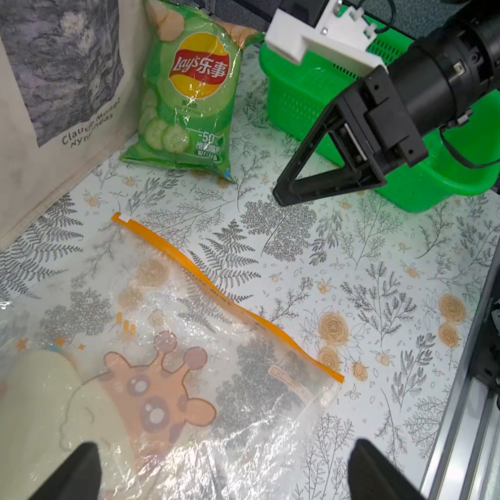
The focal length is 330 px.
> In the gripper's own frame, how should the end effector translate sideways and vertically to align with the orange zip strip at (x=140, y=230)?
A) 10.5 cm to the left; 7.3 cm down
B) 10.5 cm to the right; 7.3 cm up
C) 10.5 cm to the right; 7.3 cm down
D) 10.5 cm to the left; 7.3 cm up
A
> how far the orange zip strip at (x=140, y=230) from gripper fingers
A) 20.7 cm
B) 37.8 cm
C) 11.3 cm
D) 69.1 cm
B
